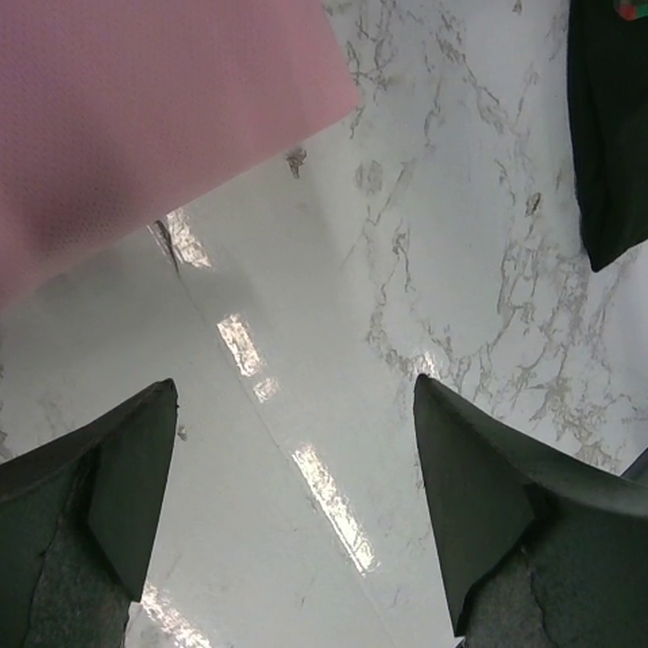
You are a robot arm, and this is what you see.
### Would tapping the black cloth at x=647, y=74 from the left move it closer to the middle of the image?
No

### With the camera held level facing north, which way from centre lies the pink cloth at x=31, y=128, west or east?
West

